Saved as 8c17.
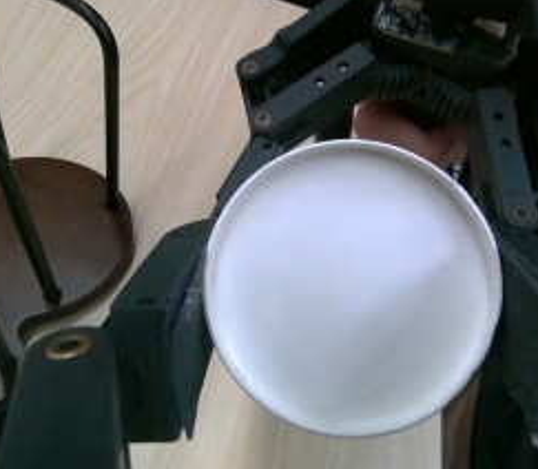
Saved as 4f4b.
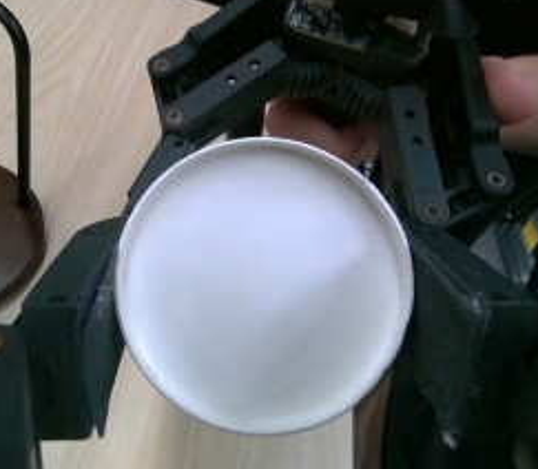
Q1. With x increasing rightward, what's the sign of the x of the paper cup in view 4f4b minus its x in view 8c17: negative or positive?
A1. negative

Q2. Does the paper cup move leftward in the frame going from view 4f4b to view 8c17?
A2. no

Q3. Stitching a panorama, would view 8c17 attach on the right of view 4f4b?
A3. no

